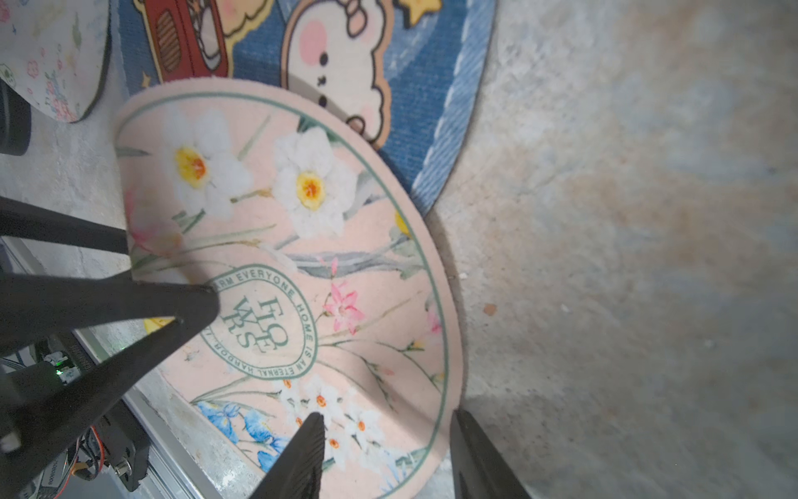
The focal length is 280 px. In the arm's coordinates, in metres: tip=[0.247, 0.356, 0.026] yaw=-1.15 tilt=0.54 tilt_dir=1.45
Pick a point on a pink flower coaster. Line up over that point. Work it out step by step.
Pink flower coaster: at (302, 260)
Where the gripper would land: (402, 402)
Offset right in the picture ≈ -0.039 m
Offset up in the picture ≈ 0.048 m
Picture right, in the arm's axes = (cos(yaw), sin(yaw)) = (cos(-1.15), sin(-1.15)) = (0.408, -0.913)
Picture up, in the arm's axes = (-sin(yaw), cos(yaw)) = (0.913, 0.408)
Move = offset right * picture right + offset up * picture up = -0.039 * (0.408, -0.913) + 0.048 * (0.913, 0.408) = (0.028, 0.055) m
Target = tip + move = (0.247, 0.356) + (0.028, 0.055) = (0.275, 0.411) m
Distance to move = sqrt(0.028^2 + 0.055^2) = 0.062 m
Already lined up (within 0.02 m)? 0.062 >= 0.02, so no
